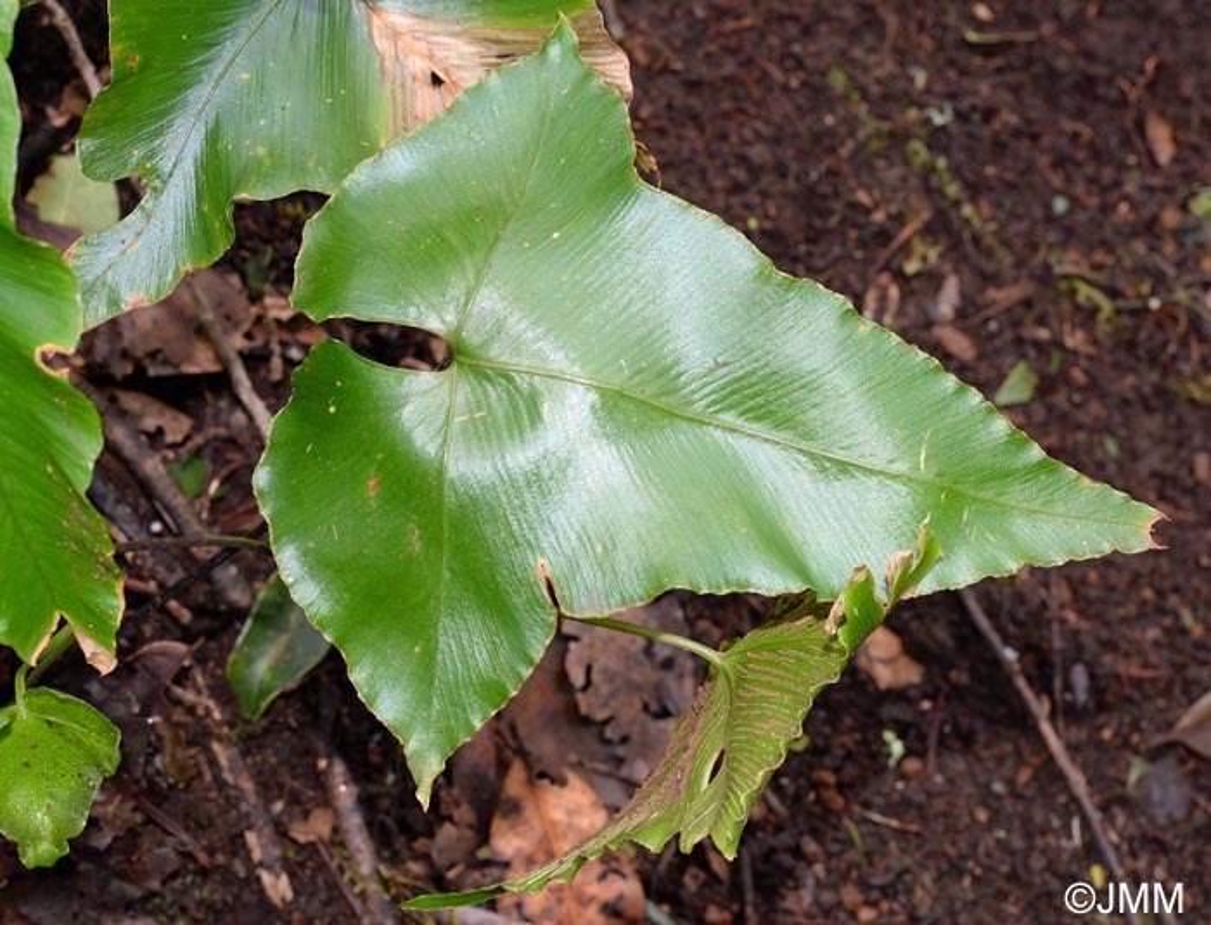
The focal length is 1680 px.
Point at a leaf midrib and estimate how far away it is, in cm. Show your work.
Pixel: (772, 440)
Opposite edges: (461, 357), (1130, 523)
Apparent size = sqrt((1130 - 461)**2 + (523 - 357)**2) = 689 px
Actual size ~ 10.5 cm
Depth = focal length * actual size / apparent size = 1680 * 10.5 / 689 = 25.6 cm
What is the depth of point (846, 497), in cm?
25.2
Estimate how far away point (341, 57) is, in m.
0.27
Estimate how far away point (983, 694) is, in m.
0.38
